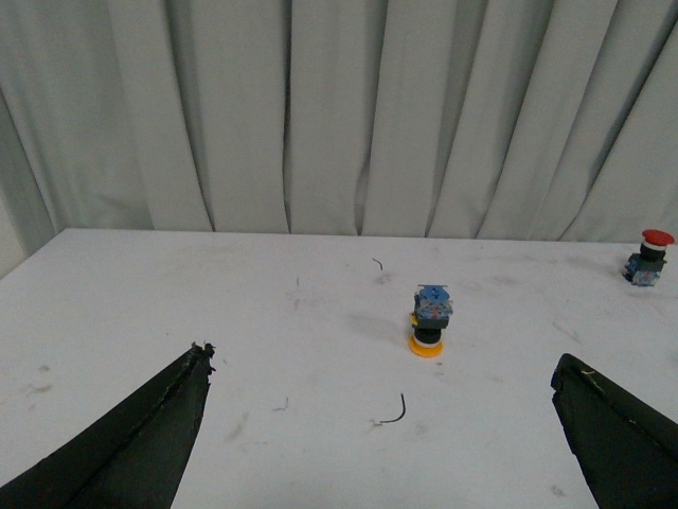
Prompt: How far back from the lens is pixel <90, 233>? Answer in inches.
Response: 27.1

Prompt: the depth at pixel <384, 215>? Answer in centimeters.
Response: 67.8

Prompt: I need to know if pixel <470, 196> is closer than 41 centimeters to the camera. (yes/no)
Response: No

